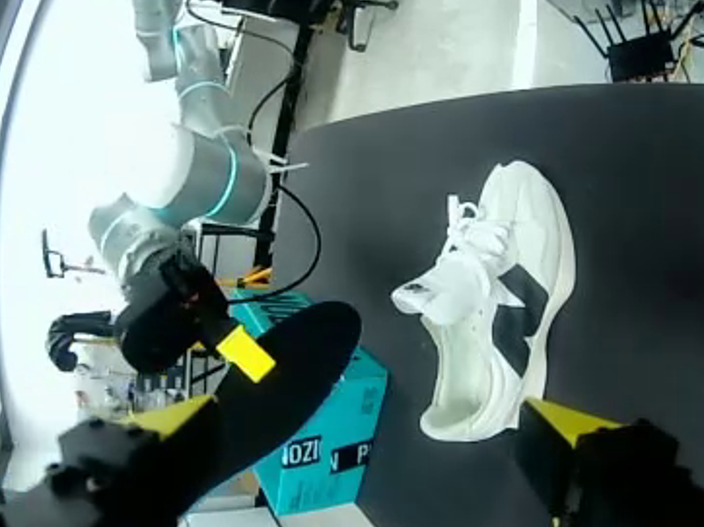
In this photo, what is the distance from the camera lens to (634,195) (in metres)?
0.310

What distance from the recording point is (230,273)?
3356mm

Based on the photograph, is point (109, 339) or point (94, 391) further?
point (94, 391)

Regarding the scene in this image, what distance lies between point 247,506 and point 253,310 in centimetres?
327.7

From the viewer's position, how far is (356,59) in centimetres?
247.6

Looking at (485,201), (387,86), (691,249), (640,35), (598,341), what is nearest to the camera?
(691,249)

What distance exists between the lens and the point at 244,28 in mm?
2533

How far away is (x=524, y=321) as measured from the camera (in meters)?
0.355

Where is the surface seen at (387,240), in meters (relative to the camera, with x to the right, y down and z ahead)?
(0.058, -0.038, 0.660)

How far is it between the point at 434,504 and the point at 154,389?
291.3cm

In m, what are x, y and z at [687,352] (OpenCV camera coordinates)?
(0.281, 0.076, 0.253)

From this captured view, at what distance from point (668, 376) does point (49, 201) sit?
3.499 m

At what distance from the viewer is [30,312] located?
2.581 metres

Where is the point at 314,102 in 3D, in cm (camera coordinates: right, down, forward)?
(-30.2, -126.4, 303.2)

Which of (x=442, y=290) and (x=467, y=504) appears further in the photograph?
(x=467, y=504)

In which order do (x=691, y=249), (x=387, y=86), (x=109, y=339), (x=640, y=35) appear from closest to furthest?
1. (x=691, y=249)
2. (x=640, y=35)
3. (x=387, y=86)
4. (x=109, y=339)

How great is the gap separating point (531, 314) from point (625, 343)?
3.81 inches

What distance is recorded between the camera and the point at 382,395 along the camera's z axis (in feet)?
2.041

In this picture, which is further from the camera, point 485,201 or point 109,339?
point 109,339

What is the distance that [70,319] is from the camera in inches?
87.86

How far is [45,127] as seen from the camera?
2376 millimetres

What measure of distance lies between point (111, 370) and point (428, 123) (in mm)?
3323

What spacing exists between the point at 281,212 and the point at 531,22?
1.198 metres
